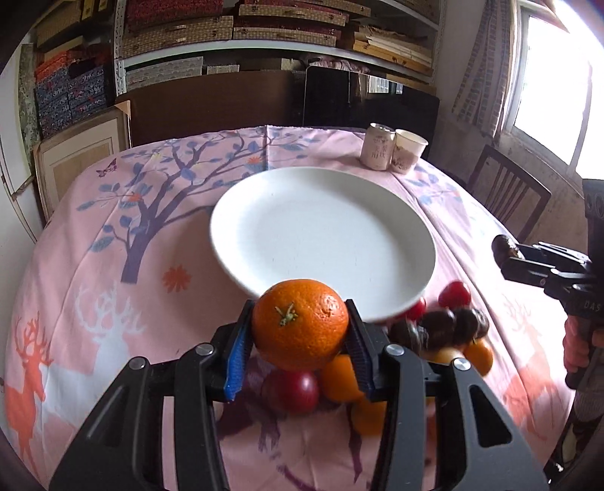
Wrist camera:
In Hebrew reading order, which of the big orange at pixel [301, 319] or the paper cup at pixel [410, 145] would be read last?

The big orange

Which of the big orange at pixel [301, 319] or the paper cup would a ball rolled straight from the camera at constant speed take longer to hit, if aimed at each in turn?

The paper cup

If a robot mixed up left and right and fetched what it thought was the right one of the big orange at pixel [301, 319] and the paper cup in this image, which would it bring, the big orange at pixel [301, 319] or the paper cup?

The big orange

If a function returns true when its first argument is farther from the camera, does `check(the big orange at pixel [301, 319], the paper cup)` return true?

No

